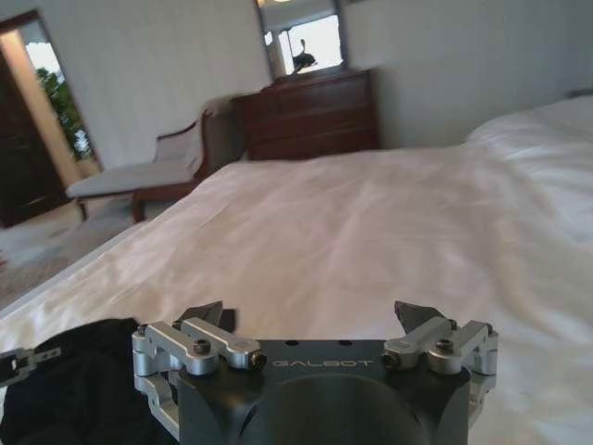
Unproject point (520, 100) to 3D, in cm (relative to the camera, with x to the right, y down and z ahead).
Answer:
(181.1, -98.7, 285.2)

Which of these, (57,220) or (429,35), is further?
(57,220)

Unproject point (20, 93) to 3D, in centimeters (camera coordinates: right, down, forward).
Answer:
(-321.1, -156.3, 426.5)

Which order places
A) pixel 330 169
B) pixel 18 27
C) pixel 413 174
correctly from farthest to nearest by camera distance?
pixel 18 27 → pixel 330 169 → pixel 413 174

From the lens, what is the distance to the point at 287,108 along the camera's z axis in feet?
9.56

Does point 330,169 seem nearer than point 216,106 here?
Yes

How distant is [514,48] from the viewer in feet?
8.94

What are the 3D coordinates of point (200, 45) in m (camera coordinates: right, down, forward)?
(-0.855, -1.679, 3.381)

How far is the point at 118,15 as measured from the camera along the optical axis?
11.430ft

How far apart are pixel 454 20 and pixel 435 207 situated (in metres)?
2.67

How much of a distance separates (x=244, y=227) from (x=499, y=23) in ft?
9.43

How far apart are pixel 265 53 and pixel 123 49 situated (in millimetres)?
1525

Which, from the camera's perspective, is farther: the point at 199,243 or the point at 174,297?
the point at 199,243

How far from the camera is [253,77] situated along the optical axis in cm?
336.8

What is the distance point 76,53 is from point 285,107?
2.54 meters

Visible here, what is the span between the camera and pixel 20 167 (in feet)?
14.06

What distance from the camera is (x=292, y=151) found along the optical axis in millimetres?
3047

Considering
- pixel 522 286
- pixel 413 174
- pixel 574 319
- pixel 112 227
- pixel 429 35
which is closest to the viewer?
pixel 574 319

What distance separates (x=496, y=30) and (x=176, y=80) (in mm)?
2827

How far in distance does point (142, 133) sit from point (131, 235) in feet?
10.72

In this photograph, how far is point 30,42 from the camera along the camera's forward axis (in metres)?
3.99

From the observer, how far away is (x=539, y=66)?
272.7cm

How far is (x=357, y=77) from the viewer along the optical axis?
2.67 metres
